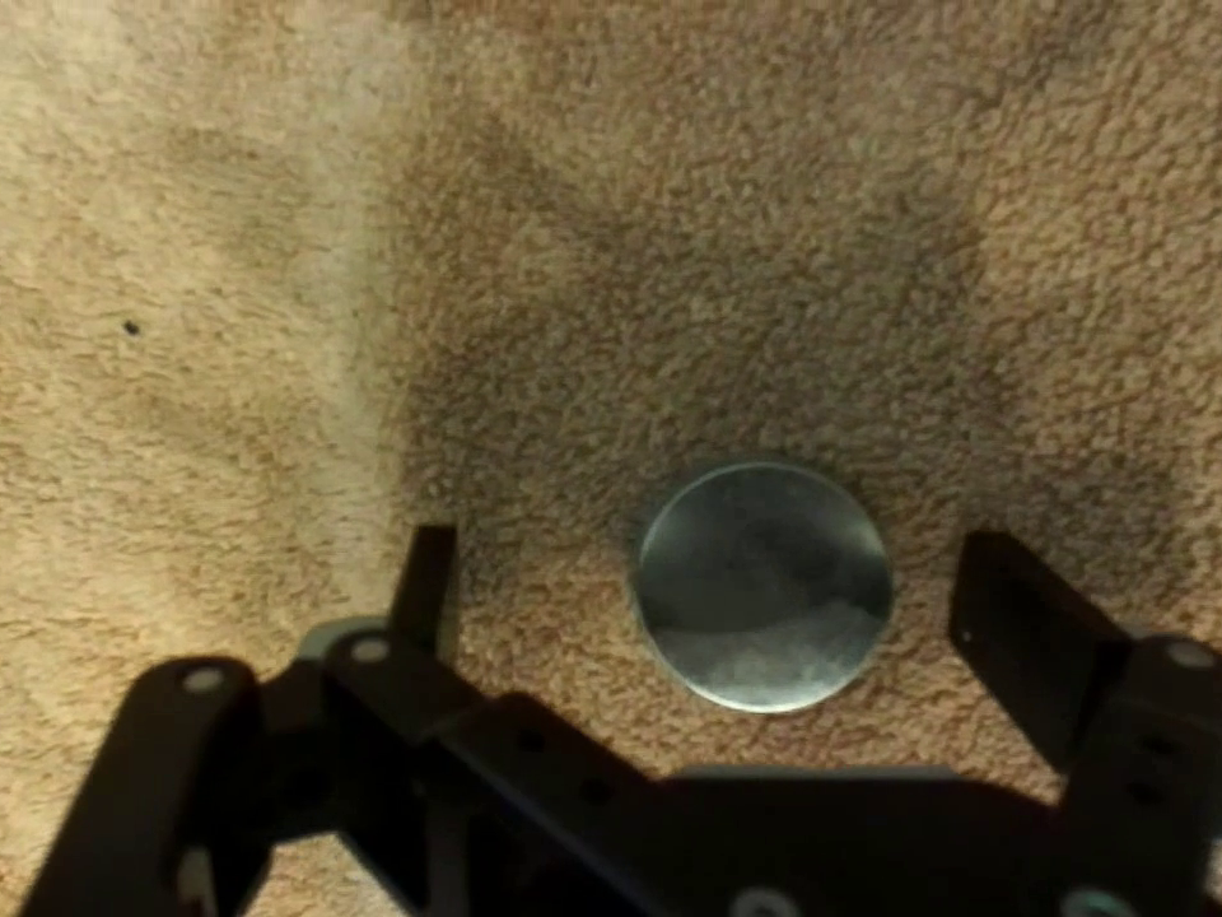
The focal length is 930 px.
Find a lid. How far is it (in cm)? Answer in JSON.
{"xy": [764, 594], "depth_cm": 15.5}
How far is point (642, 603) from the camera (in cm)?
15.8
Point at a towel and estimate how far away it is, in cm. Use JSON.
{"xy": [88, 204], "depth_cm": 18.3}
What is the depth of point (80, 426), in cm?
18.5
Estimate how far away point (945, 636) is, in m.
0.160
